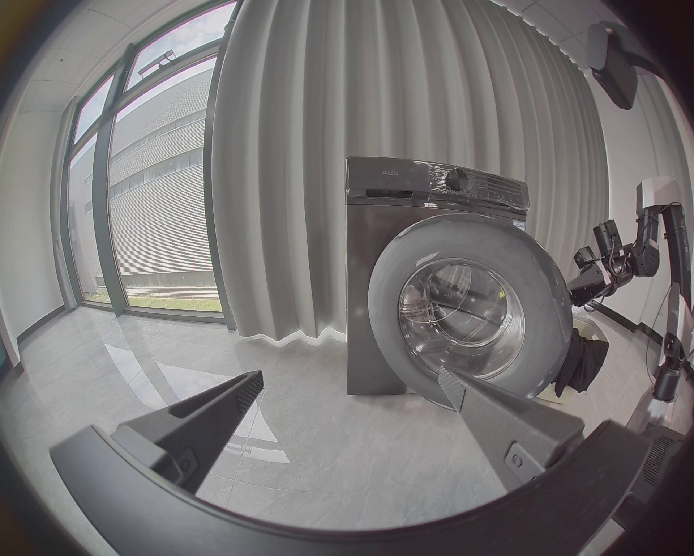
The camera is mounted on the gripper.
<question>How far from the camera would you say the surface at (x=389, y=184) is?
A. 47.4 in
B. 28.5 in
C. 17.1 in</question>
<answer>C.</answer>
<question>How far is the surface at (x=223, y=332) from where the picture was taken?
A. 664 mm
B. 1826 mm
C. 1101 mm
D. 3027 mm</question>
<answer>C.</answer>
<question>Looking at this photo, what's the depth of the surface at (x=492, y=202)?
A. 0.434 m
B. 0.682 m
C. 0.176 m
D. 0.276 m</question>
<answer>A.</answer>
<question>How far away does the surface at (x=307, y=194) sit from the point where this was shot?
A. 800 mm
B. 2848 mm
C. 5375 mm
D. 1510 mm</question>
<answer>A.</answer>
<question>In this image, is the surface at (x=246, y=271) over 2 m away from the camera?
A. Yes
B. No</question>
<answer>B.</answer>
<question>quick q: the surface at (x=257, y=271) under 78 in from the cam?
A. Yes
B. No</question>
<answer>A.</answer>
